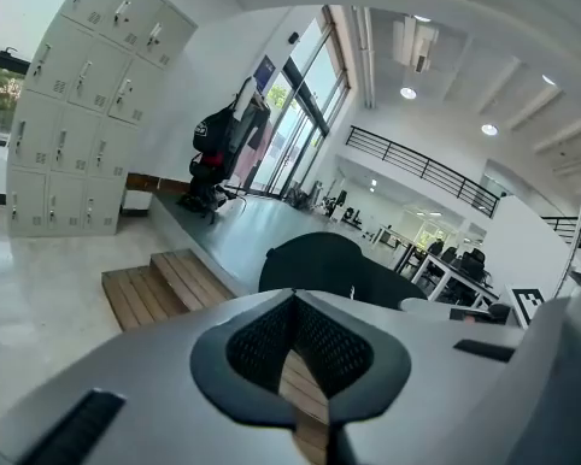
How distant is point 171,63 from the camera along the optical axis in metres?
0.851

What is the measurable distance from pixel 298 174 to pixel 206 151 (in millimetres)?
4411

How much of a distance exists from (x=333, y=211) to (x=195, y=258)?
8453 mm

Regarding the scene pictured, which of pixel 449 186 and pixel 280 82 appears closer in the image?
pixel 280 82

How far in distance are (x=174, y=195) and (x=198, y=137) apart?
36.96 inches

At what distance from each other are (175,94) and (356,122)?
282.39 inches

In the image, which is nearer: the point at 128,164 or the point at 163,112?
the point at 128,164

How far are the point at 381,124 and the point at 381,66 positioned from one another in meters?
2.279

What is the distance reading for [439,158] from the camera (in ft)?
17.537

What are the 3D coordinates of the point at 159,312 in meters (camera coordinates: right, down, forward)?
(-0.768, 0.501, 0.934)

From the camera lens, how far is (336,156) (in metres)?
6.935

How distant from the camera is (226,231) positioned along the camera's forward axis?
6.319ft

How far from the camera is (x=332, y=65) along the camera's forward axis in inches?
146.99

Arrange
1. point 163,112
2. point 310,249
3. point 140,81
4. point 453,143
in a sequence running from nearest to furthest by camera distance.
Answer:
1. point 310,249
2. point 140,81
3. point 163,112
4. point 453,143

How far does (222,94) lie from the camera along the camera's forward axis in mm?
1779

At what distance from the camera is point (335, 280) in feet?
0.706

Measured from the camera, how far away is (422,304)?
0.186 meters

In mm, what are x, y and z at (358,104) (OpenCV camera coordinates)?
(2759, -5055, 5888)

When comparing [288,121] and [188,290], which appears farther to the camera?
[288,121]

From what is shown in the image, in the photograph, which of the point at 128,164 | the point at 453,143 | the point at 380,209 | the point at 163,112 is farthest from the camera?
the point at 380,209

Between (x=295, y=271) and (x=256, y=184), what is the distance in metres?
4.158

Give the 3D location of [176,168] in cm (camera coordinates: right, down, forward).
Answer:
(-139.4, -74.4, 191.1)

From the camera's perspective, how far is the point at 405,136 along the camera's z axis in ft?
18.826
